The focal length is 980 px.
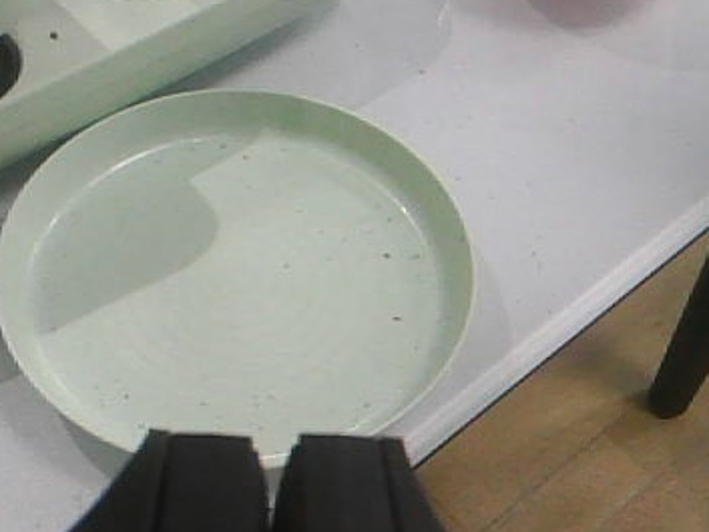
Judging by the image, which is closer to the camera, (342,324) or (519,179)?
(342,324)

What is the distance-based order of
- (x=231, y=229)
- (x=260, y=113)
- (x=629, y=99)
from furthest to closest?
(x=629, y=99), (x=260, y=113), (x=231, y=229)

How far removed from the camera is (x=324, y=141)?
0.436 metres

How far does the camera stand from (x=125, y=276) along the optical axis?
0.386 meters

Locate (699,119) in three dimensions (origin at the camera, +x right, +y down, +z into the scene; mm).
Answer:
(161, -69, 480)

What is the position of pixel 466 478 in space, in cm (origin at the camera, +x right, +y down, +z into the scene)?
(13.5, 25.7, 120.2)

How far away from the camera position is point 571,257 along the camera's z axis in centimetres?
42.1

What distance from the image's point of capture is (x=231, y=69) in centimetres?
47.1

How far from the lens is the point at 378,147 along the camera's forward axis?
0.426m

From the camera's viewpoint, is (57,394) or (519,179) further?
(519,179)

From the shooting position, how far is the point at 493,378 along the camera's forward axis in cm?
38.2

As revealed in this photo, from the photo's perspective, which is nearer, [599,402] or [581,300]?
[581,300]

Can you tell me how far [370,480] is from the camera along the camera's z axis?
0.340 ft

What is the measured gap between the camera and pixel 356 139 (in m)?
0.430

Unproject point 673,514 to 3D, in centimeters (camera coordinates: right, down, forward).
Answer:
(37.5, 29.5, 120.0)

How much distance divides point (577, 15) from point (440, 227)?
0.589 feet

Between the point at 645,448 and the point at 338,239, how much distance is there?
94.8cm

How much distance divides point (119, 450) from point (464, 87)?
0.244 metres

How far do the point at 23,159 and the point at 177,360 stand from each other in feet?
0.362

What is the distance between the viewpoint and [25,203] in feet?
1.256

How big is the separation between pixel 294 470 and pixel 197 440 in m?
0.012

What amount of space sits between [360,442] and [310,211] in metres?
0.308

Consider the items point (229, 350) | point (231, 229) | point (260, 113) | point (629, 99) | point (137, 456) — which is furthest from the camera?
point (629, 99)
